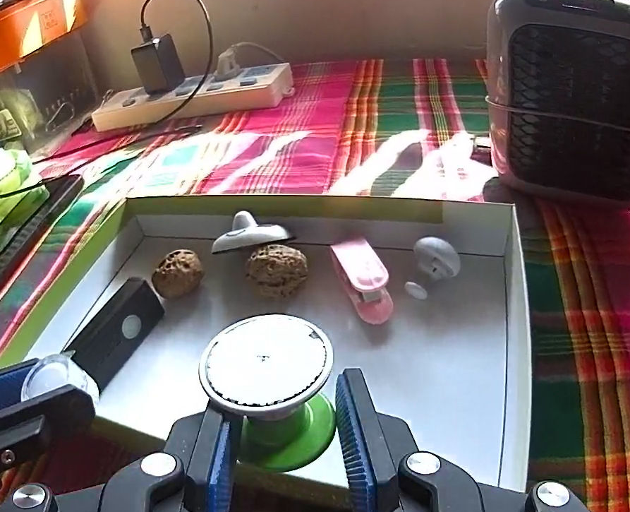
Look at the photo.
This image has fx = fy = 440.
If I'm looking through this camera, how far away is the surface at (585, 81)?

That's 18.9 cm.

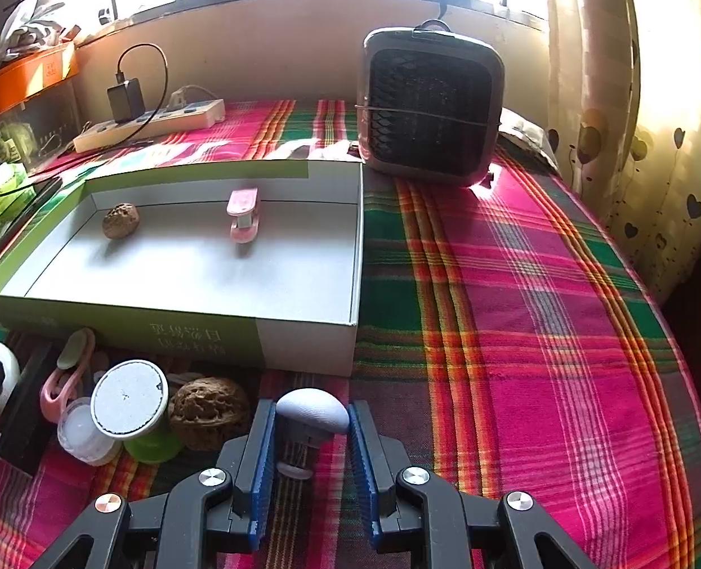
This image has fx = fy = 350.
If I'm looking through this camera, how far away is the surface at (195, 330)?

That's 13.0 cm.

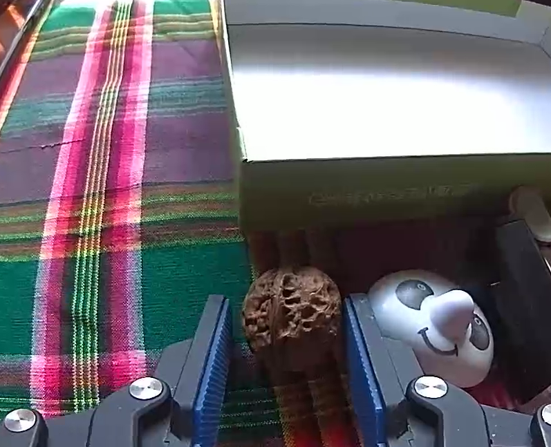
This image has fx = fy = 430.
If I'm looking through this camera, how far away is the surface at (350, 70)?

That's 20.8 cm.

